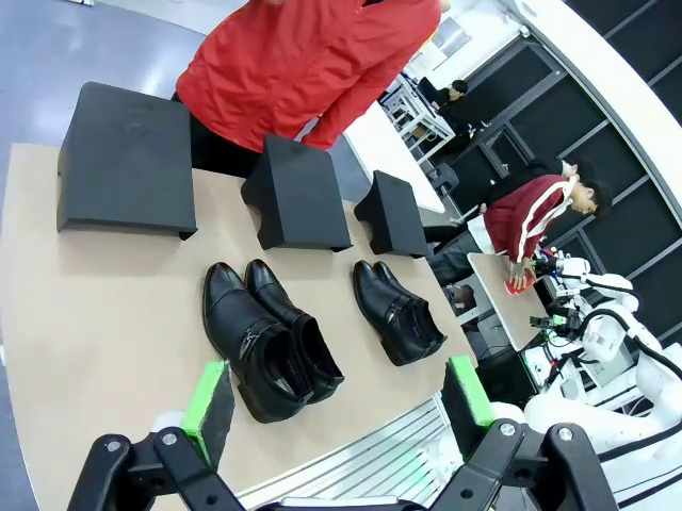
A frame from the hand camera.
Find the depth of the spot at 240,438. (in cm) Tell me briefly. Around 51.0cm.
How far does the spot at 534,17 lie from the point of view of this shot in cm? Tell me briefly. 353.4cm from the camera.
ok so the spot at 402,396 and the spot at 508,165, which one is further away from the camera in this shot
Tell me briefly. The spot at 508,165 is more distant.
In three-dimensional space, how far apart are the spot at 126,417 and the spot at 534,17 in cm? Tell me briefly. About 510.3cm apart.
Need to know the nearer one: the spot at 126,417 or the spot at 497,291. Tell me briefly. The spot at 126,417.
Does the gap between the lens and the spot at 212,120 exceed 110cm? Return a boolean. false
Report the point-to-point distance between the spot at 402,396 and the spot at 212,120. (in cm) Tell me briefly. Looks like 78.5cm.
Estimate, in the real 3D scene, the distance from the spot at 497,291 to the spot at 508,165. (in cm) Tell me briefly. It's about 302.1cm.
